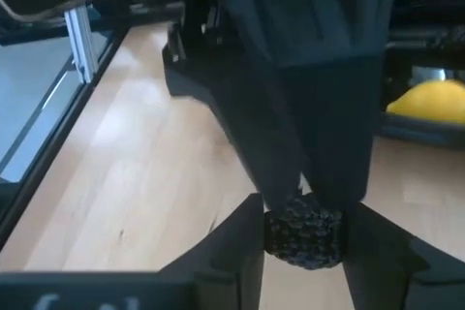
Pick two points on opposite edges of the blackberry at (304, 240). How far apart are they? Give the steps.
True span: about 2.2 cm
Edge pixels: (304, 195), (304, 267)
Span in pixels = 267 - 195 = 72 px
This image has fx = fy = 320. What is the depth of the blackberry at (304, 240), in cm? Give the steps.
Depth = focal length * true span / span in pixels = 320 * 2.2 / 72 = 9.8 cm
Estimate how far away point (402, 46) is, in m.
0.287
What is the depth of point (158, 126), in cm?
34.7
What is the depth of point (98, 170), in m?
0.336
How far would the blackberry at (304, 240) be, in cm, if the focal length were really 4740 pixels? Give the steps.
Depth = focal length * true span / span in pixels = 4740 * 2.2 / 72 = 144.8 cm
